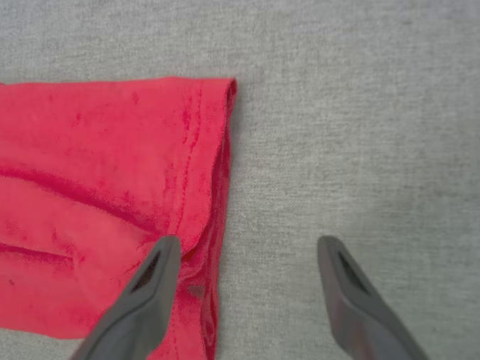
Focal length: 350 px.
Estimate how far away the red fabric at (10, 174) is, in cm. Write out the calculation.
Real span ~ 13.5 cm
Endpoints: (9, 327), (12, 84)
Span in the image = sqrt((12 - 9)**2 + (327 - 84)**2) = 243 px
Distance = focal length * real span / span in the image = 350 * 13.5 / 243 = 19.4 cm
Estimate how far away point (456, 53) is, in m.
0.133
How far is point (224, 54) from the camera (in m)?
0.158
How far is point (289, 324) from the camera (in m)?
0.153
